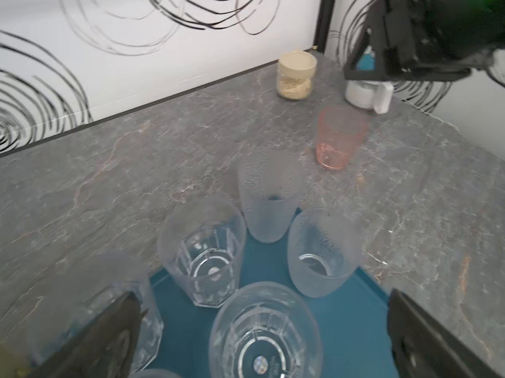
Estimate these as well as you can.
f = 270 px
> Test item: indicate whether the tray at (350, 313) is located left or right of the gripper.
right
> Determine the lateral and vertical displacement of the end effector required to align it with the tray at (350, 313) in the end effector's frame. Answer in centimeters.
right: 9.8 / down: 19.7
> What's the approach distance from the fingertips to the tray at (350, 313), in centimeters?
12.8
